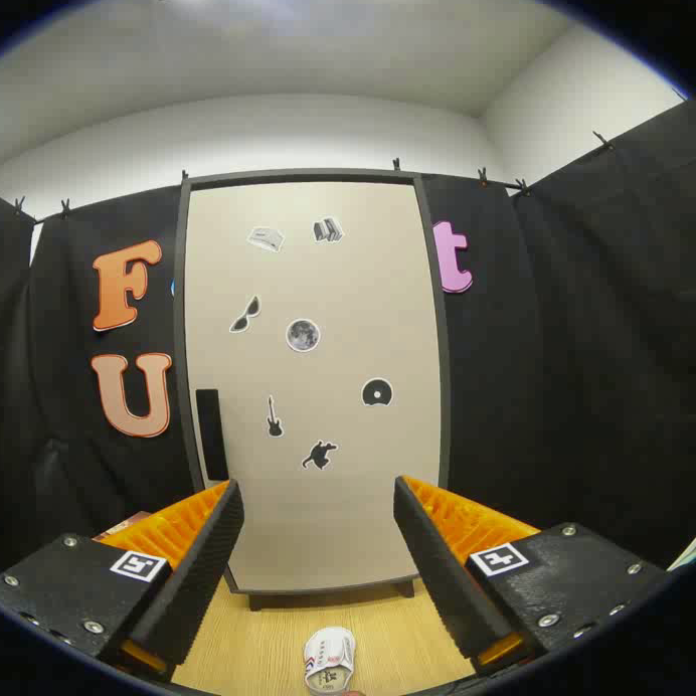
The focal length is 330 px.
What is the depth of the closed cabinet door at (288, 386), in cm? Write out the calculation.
True size: about 34.1 cm
Edge pixels: (190, 389), (443, 382)
Apparent size = sqrt((443 - 190)^2 + (389 - 382)^2) = 253 px
Distance = focal length * true size / apparent size = 330 * 34.1 / 253 = 44.5 cm
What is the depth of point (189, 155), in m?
1.075
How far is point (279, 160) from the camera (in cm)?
111.0
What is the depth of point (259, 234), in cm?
41.9
